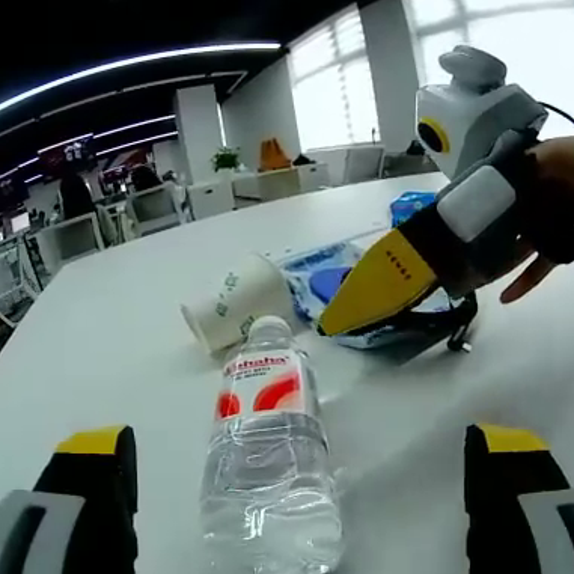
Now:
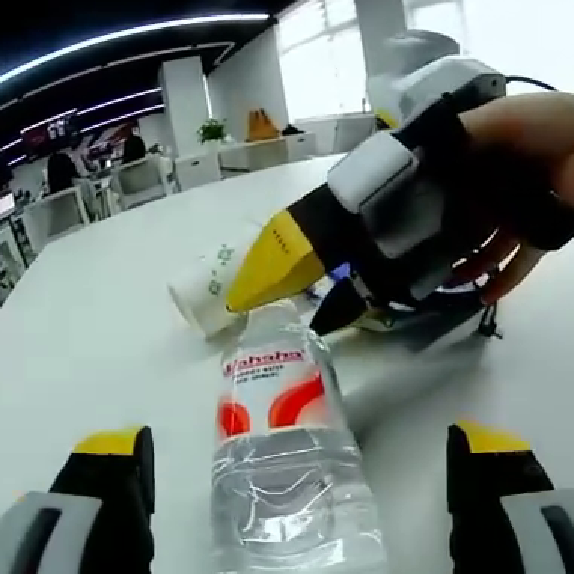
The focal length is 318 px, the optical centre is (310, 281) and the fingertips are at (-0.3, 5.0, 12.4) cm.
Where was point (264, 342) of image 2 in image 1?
[258, 351]
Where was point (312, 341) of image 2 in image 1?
[296, 351]
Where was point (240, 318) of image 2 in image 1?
[242, 336]
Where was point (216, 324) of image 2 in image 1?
[221, 341]
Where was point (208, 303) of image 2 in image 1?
[216, 323]
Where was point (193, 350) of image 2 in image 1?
[199, 363]
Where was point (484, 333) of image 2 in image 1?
[454, 348]
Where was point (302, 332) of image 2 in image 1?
[288, 344]
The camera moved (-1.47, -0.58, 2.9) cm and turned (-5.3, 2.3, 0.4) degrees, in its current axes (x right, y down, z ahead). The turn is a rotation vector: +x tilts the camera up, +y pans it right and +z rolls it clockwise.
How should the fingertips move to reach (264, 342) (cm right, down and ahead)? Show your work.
Same point in image 1: (258, 351)
Lens distortion: small
Without the rotation = (258, 351) rotated by (5.3, -2.3, -0.4) degrees = (246, 321)
Disparity in y = 321 - 342 = -21 px
Pixels from centre = 321 - 281 = 40 px
Depth = (focal length * move down - pixels from centre * move ahead) / disparity = (318 * (-0.58) - 40 * 2.9) / (-21) = (-184.44 - 116) / (-21) = -300.44 / (-21) = 14.3 cm
Right of the camera = (x - centre x) * depth / focal length = (264 - 310) * 14.3 / 318 = -2.1 cm
Down from the camera = (y - centre y) * depth / focal length = (342 - 281) * 14.3 / 318 = 2.7 cm
Offset = (right, down, depth) - fingertips = (-2.1, 2.7, 14.3) - (-0.3, 5.0, 12.4) = (-1.8, -2.3, 1.9) cm
Between the fingers? no
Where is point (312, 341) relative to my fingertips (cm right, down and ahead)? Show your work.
Same point in image 1: (296, 351)
Lens distortion: small
Without the rotation = (296, 351) rotated by (5.3, -2.3, -0.4) degrees = (284, 321)
Disparity in x = 284 - 312 = -28 px
Pixels from centre = 284 - 310 = -26 px
Depth = (focal length * move right - pixels from centre * move ahead) / disparity = (318 * (-1.47) - (-26) * 2.9) / (-28) = (-467.46 - (-75.4)) / (-28) = -392.06 / (-28) = 14.0 cm
Right of the camera = (x - centre x) * depth / focal length = (312 - 310) * 14.0 / 318 = 0.1 cm
Down from the camera = (y - centre y) * depth / focal length = (341 - 281) * 14.0 / 318 = 2.6 cm
Offset = (right, down, depth) - fingertips = (0.1, 2.6, 14.0) - (-0.3, 5.0, 12.4) = (0.4, -2.4, 1.6) cm
Between the fingers? no
